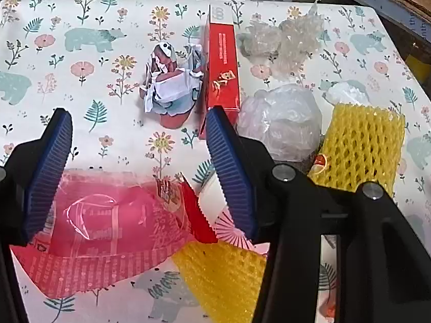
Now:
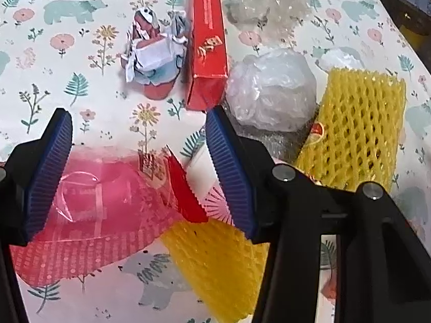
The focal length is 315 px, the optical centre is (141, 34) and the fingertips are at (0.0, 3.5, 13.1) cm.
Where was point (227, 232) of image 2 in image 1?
[234, 253]
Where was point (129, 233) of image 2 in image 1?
[143, 252]
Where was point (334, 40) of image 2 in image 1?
[342, 73]
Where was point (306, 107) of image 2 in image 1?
[311, 140]
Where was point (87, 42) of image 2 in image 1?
[106, 71]
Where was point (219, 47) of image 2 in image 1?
[232, 81]
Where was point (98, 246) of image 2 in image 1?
[114, 263]
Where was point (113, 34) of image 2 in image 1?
[131, 64]
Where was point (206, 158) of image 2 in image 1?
[215, 183]
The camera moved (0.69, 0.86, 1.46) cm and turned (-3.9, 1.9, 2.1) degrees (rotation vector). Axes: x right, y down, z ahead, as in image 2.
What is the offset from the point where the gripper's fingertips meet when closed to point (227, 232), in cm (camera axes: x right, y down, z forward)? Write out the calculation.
In image 1: (234, 253)
Lens distortion: too large to triangulate
Estimated depth ≈ 14.8 cm
Right of the camera ≈ 4.9 cm
Down from the camera ≈ 11.2 cm
Offset = (right, down, depth) − fingertips = (4.9, 11.2, 14.8) − (0.0, 3.5, 13.1) = (4.9, 7.7, 1.7) cm
Between the fingers? no
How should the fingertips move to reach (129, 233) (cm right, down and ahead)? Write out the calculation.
In image 1: (143, 252)
Lens distortion: too large to triangulate
Estimated depth ≈ 14.7 cm
Right of the camera ≈ -0.7 cm
Down from the camera ≈ 10.9 cm
Offset = (right, down, depth) − fingertips = (-0.7, 10.9, 14.7) − (0.0, 3.5, 13.1) = (-0.7, 7.4, 1.6) cm
Between the fingers? no
